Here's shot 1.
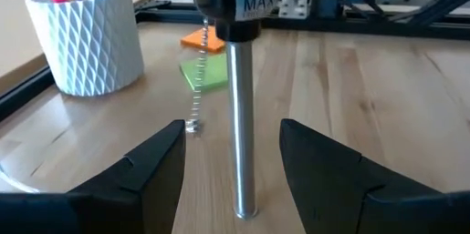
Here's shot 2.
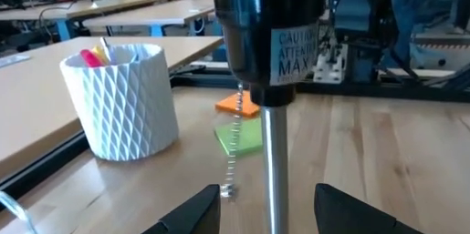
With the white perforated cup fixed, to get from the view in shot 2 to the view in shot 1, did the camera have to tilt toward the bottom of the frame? Yes
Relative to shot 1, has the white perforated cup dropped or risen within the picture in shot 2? Dropped
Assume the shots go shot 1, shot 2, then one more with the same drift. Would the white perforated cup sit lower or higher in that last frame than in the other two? Lower
